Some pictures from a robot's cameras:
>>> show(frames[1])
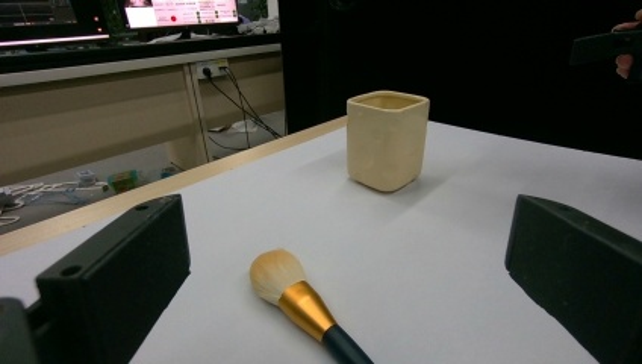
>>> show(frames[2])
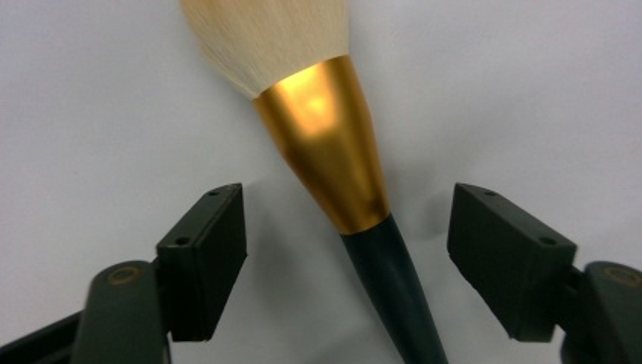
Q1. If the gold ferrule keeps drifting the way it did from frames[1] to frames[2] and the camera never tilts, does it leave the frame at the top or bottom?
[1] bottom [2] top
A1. 2

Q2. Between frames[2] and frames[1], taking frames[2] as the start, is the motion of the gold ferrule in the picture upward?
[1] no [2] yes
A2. 1

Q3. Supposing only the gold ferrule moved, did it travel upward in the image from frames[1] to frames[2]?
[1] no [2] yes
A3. 2

